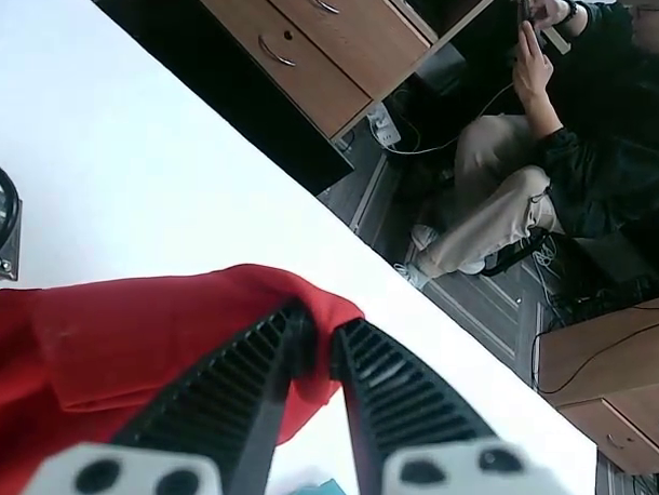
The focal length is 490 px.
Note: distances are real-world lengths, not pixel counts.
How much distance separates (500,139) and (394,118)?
23.73 inches

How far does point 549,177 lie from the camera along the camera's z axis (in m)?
1.231

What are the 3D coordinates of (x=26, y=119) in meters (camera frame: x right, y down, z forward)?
(-0.197, -0.083, 0.323)

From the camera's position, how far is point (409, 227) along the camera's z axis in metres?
1.706

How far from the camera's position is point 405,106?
1954 millimetres

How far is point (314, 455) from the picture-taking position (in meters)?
0.342

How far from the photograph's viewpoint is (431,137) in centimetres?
182.5

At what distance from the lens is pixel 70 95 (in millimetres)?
348

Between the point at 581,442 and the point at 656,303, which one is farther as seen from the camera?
the point at 656,303

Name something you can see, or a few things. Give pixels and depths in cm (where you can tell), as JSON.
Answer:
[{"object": "red shirt", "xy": [132, 331]}, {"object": "white table", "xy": [132, 169], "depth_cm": 35.3}]

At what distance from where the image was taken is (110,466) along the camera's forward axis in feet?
0.247

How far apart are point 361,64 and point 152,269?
0.912 m

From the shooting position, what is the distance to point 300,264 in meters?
0.405

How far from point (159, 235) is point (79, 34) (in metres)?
0.168

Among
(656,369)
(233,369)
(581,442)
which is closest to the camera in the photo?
(233,369)

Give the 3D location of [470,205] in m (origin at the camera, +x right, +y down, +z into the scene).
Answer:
(0.416, -0.123, 1.425)

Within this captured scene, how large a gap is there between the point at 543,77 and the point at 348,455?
3.963 feet

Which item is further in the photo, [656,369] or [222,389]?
[656,369]
